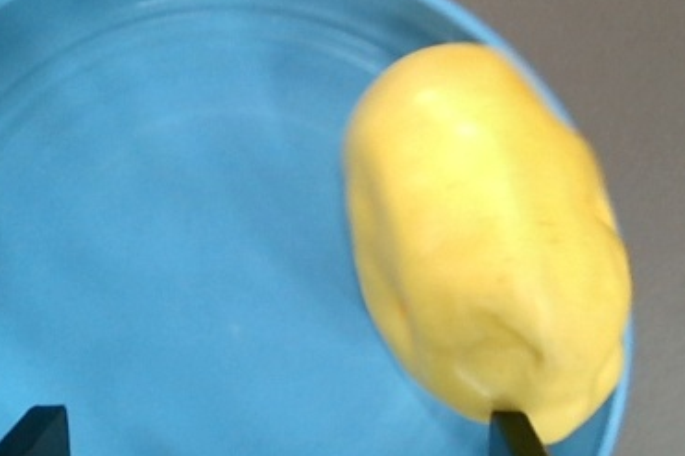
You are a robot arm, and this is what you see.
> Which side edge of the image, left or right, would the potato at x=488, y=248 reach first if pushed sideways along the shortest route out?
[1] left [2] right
[2]
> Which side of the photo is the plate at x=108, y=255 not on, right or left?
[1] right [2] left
[1]
